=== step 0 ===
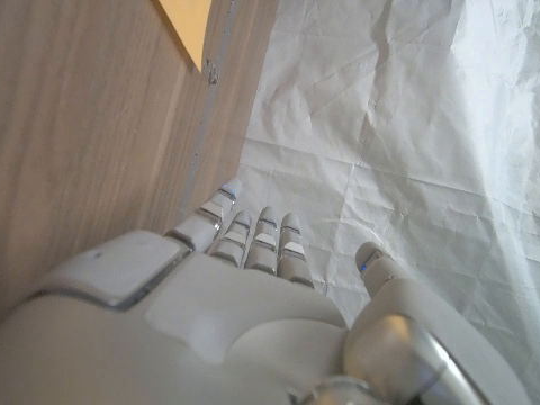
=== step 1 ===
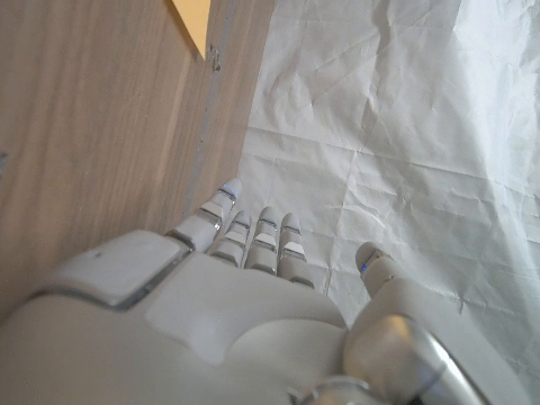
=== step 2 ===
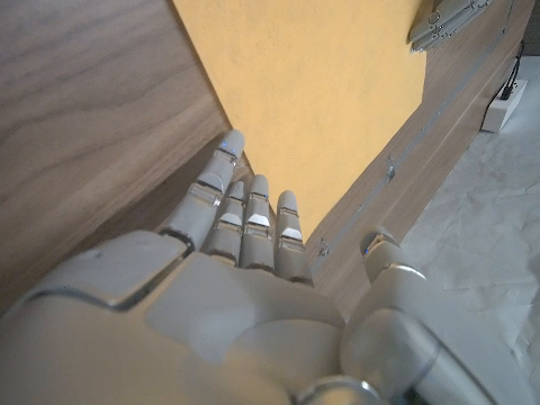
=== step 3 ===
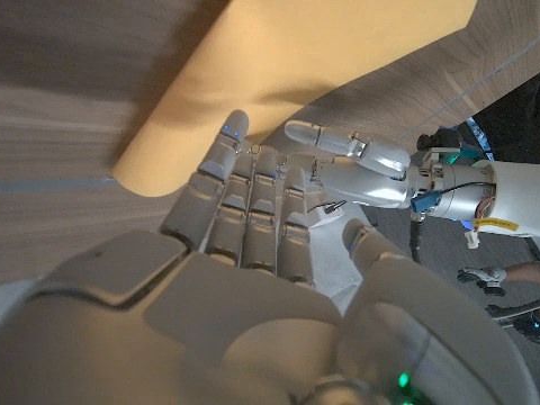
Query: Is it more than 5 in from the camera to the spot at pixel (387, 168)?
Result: yep
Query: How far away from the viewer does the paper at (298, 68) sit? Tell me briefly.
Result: Estimated at 8.6 in.
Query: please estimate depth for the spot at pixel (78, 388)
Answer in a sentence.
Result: It's roughly 1.7 in from the lens.
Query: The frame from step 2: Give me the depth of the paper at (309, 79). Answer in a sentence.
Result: The paper at (309, 79) sits about 8.5 in away.
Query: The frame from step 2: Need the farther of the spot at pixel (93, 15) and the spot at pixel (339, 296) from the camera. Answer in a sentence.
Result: The spot at pixel (339, 296) is more distant.
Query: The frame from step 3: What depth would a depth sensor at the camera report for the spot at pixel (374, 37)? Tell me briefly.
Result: 8.6 in.
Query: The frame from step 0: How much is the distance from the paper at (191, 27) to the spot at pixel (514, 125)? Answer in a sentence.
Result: My estimate is 25.1 in.
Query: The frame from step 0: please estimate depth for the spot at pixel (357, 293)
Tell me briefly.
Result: Somewhere near 20.2 in.
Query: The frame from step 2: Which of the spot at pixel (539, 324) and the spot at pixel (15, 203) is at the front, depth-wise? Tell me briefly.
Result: Should be the spot at pixel (15, 203).
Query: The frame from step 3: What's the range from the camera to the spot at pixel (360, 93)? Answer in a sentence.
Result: Its depth is about 12.1 in.
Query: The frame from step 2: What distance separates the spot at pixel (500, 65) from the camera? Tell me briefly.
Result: Somewhere near 22.7 in.
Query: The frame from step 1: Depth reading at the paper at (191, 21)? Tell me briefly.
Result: Approximately 8.1 in.
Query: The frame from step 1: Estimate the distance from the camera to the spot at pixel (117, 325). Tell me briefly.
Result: About 2.0 in.
